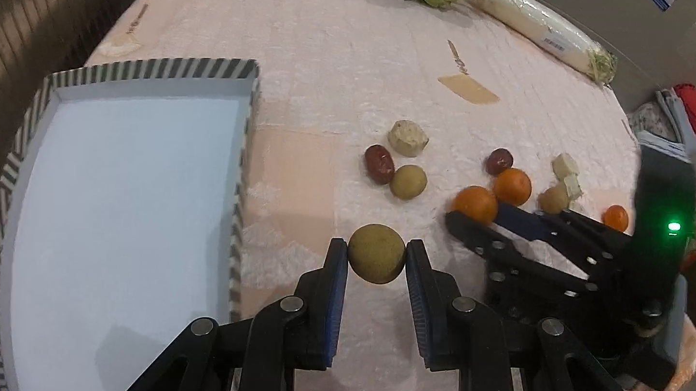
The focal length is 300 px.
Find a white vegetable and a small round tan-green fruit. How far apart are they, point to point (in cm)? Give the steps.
White vegetable: pixel (546, 28), depth ~ 37.5 cm
Small round tan-green fruit: pixel (377, 248), depth ~ 11.3 cm
Offset across the image ~ 38.6 cm
Depth offset = 37.5 - 11.3 = 26.2 cm
Distance = sqrt(offset across the image**2 + depth offset**2) = sqrt(38.6**2 + 26.2**2) = 46.7 cm
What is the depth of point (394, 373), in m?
0.155
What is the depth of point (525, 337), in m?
0.065
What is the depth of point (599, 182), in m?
0.299
